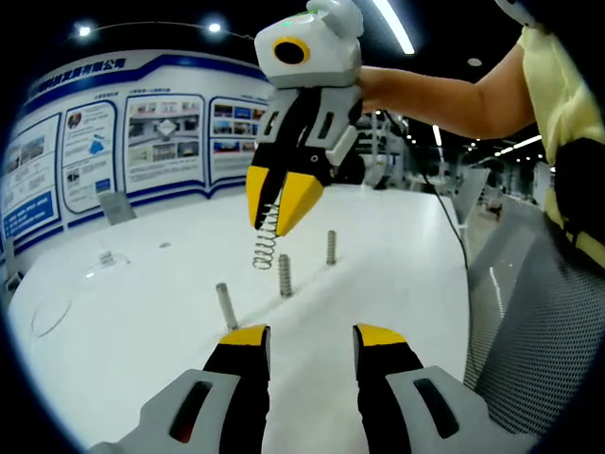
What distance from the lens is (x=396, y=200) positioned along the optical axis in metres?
1.008

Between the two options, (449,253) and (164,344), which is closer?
(164,344)

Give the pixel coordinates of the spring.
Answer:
[266,241]

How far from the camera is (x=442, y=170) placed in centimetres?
367.3

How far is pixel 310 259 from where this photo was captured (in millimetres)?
362

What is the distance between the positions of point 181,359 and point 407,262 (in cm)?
37.9

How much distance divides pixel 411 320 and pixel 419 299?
1.88 inches

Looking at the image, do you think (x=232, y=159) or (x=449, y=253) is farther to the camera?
(x=232, y=159)

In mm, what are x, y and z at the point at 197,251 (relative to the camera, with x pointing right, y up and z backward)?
(-242, -40, -389)

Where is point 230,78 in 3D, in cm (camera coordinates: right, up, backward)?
(-97.2, 193.7, -181.3)

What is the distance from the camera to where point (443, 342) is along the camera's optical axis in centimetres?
15.6

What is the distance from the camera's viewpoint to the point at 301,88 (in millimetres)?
142

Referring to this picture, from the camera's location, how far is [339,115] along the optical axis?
12.8 centimetres

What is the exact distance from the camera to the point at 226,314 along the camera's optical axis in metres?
0.181

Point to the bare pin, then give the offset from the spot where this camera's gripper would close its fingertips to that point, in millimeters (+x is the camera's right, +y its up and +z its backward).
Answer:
(226,305), offset (-84, -14, -63)

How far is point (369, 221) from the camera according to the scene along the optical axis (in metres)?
0.598

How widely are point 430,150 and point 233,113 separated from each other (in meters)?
4.167

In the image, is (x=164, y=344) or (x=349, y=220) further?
(x=349, y=220)

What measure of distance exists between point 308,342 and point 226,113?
101.04 inches
